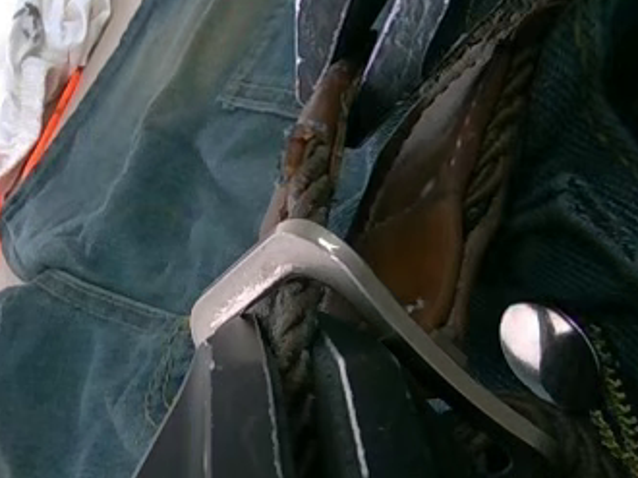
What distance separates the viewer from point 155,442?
0.068 meters

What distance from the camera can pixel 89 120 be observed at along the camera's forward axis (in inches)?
17.53

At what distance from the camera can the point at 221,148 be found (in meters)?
0.273

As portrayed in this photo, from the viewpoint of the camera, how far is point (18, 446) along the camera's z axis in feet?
0.879

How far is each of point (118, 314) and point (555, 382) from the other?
186 millimetres

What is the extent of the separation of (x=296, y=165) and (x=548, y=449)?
4.7 centimetres

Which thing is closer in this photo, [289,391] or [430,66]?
[289,391]

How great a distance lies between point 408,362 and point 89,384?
7.50 inches

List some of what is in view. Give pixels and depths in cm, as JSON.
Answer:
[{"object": "buckle", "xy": [350, 287], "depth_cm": 9.0}, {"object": "belt", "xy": [439, 196], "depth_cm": 10.7}, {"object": "shiny round button", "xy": [550, 355], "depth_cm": 10.8}]

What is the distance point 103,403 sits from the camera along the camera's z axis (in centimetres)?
24.1

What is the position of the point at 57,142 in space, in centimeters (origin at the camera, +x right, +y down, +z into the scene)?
(-16.1, -5.9, 45.1)

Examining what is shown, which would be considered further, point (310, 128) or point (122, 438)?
point (122, 438)

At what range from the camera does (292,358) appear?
84mm

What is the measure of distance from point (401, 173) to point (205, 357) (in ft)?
0.146

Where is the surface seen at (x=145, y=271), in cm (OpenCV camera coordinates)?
(-6.2, 1.2, 26.3)

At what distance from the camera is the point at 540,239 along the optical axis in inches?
4.49

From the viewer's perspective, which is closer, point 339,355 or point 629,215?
point 339,355

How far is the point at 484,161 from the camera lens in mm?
108
